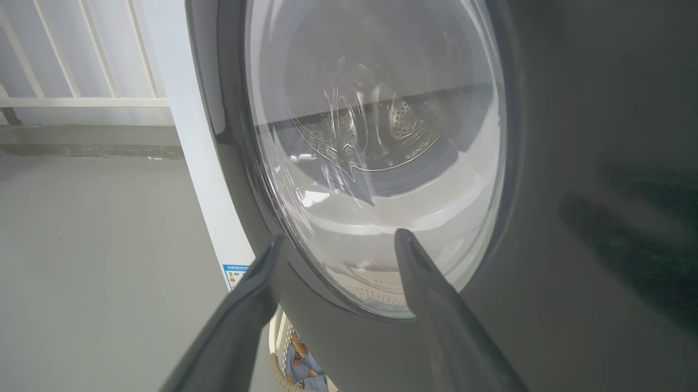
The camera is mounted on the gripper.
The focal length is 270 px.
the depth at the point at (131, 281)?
about 0.645 meters
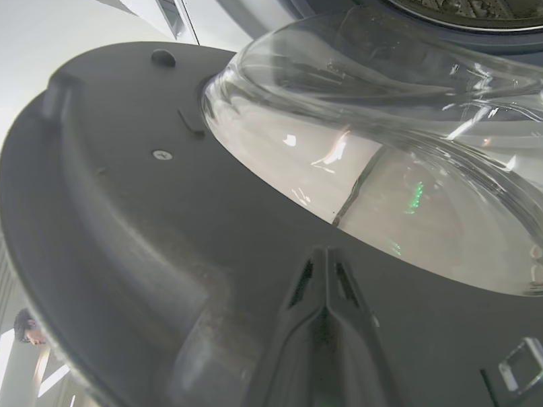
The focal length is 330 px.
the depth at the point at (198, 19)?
about 0.403 meters
